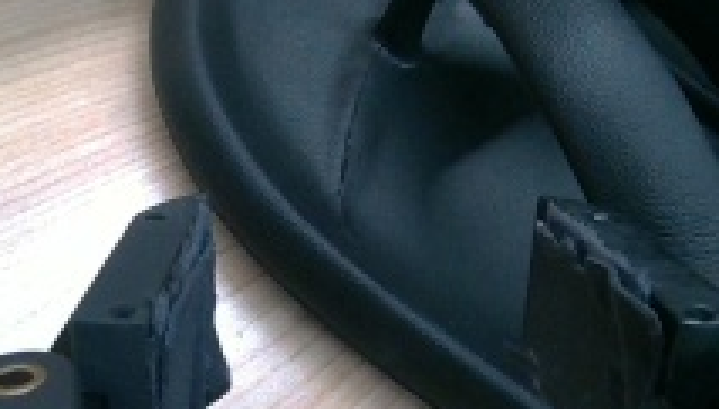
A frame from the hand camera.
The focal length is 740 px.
(1) Taking depth into account, what's the distance between the spot at (38, 393) and the spot at (454, 305) (centimetres)? Format: JSON
Solution: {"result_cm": 10.5}
(2) Taking depth into account, what's the distance between the spot at (153, 1) and the spot at (52, 289) (centimetres)? Format: JSON
Solution: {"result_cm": 8.1}
(3) Taking depth into account, what's the distance between the spot at (487, 62) and the spot at (494, 55) (centimetres)? Format: JSON
Solution: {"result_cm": 0.4}
(4) Is the spot at (38, 393) or the spot at (52, 289) the nearer one? Format: JSON
Solution: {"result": "spot at (38, 393)"}
(5) Where along the depth axis is the spot at (335, 376), counting from the camera (centimetres)? Format: JSON
Solution: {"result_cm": 16.0}
(6) From where this photo was taken, how far away is the spot at (153, 1) (centimetres)? Format: JSON
Solution: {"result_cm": 18.7}
(7) From the camera's point of view, is the spot at (454, 305) or the spot at (494, 55) farther away? Format: JSON
Solution: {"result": "spot at (494, 55)"}
